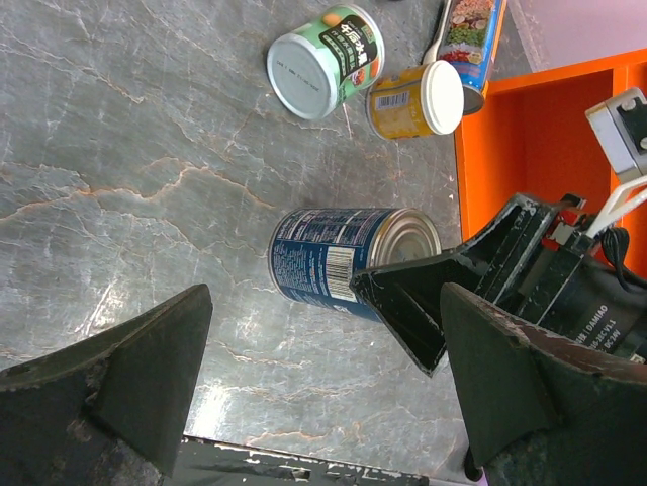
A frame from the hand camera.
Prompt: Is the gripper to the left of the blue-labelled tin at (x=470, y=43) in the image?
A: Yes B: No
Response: A

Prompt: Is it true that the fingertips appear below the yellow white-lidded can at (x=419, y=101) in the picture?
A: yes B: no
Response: A

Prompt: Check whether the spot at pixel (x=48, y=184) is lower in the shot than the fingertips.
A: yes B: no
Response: B

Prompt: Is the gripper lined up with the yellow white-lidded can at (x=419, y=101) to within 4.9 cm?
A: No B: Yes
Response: A

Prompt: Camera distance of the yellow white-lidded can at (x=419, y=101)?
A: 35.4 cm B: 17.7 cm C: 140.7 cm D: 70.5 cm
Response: A

